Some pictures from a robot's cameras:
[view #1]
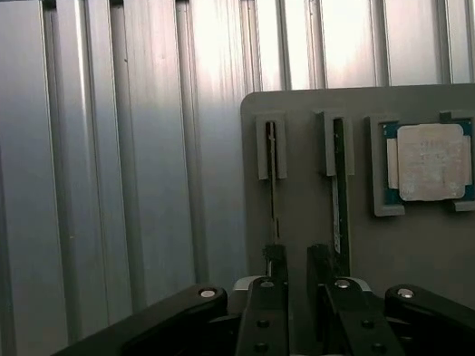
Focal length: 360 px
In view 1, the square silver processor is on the right.
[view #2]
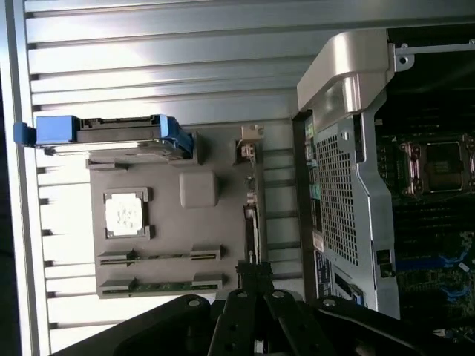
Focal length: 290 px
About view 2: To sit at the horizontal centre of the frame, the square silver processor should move right.
